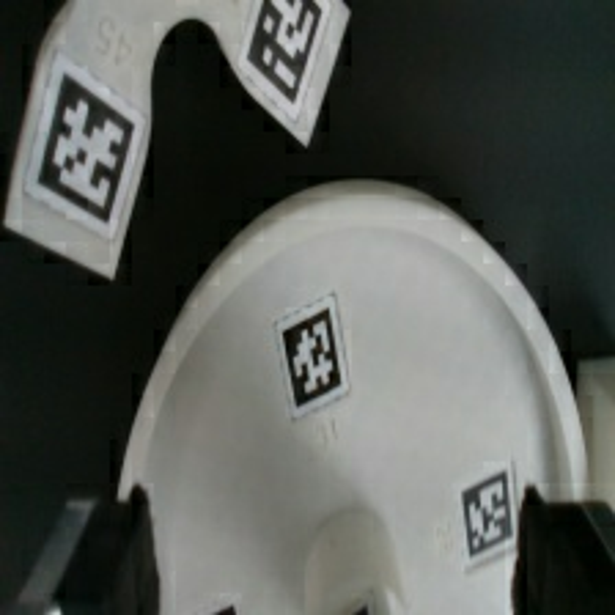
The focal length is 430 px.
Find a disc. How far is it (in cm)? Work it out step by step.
Pixel: (330, 303)
Endpoints: (144, 398), (572, 398)
Apparent size = 572 - 144 = 428 px
Physical size ≈ 16.5 cm
Distance from the camera = focal length × physical size / apparent size = 430 × 16.5 / 428 = 16.6 cm
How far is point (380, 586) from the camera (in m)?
0.166
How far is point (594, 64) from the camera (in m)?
0.166
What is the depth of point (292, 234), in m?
0.155
